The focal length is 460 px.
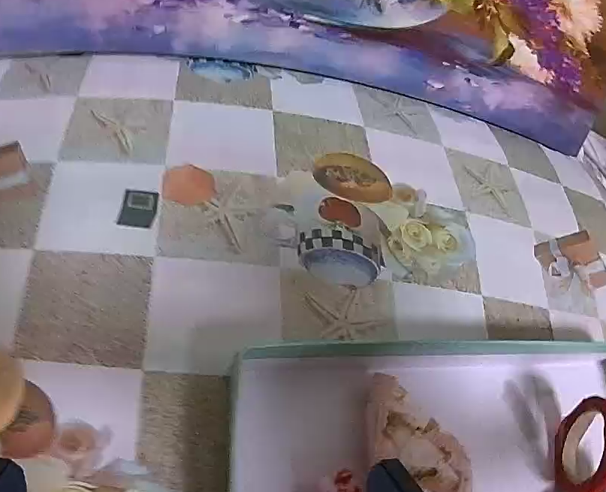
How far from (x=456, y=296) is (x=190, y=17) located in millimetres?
257

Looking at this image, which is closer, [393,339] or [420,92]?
[393,339]

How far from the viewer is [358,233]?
0.890 feet

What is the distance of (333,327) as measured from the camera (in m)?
0.236

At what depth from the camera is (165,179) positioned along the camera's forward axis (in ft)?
0.837

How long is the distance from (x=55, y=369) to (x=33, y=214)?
92 mm

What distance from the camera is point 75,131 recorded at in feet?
0.853

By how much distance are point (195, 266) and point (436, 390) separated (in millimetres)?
143

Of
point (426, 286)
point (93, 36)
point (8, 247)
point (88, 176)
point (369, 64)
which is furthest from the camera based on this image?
point (369, 64)

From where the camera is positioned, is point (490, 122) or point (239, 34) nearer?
point (239, 34)

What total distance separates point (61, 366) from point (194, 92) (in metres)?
0.203

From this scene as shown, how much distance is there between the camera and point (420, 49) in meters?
0.337

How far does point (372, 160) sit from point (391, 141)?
3.0 centimetres

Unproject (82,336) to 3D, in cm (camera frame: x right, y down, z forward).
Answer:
(-10.3, 4.1, 19.6)

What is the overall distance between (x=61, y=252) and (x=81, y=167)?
0.060 metres

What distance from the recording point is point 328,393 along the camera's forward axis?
212 millimetres

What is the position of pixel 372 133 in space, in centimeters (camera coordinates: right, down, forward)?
(5.2, -8.1, 32.4)

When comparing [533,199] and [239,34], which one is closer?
[239,34]

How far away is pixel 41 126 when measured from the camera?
0.841ft

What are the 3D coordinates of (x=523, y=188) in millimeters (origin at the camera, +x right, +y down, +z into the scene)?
(183, -53, 349)

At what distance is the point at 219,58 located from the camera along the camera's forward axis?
0.324m

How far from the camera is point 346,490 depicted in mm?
174

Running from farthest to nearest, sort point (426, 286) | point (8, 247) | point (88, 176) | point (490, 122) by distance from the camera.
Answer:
point (490, 122)
point (426, 286)
point (88, 176)
point (8, 247)
